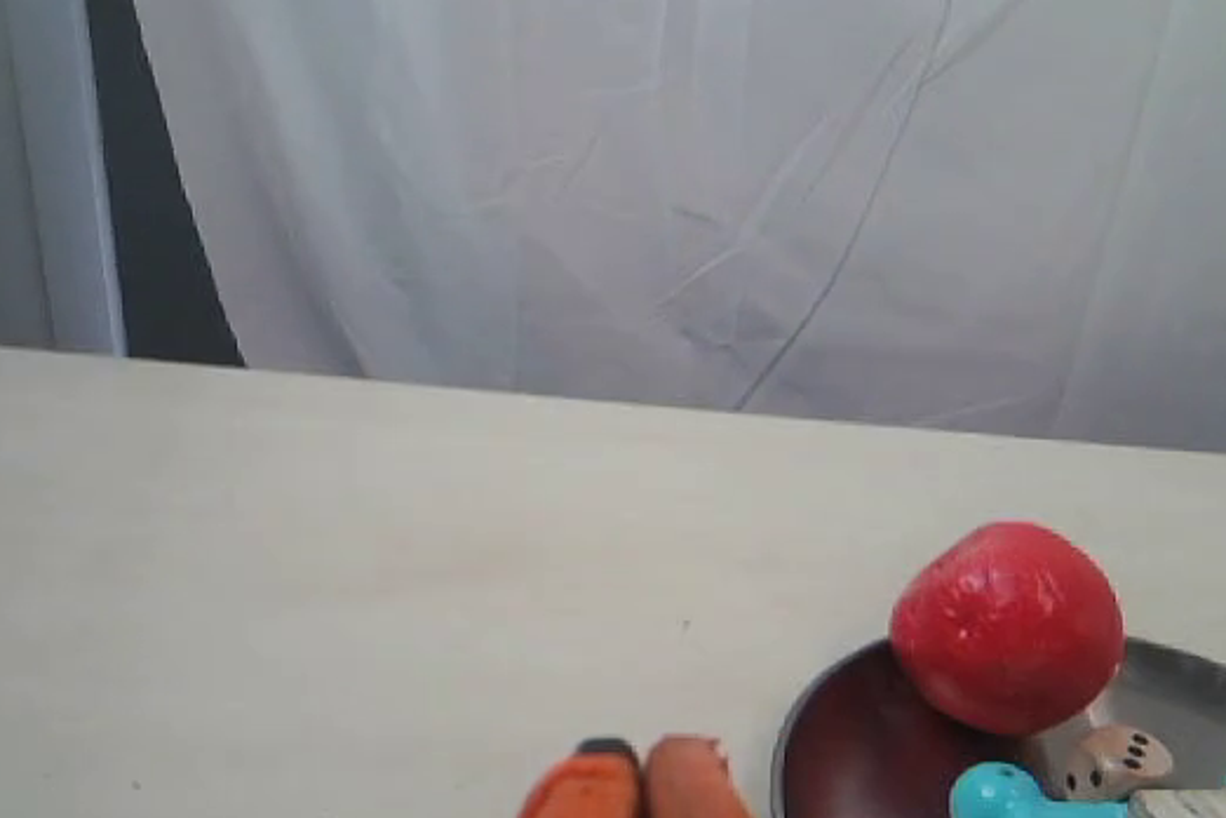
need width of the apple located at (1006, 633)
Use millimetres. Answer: 78 millimetres.
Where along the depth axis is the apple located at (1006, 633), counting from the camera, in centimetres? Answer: 41.2 centimetres.
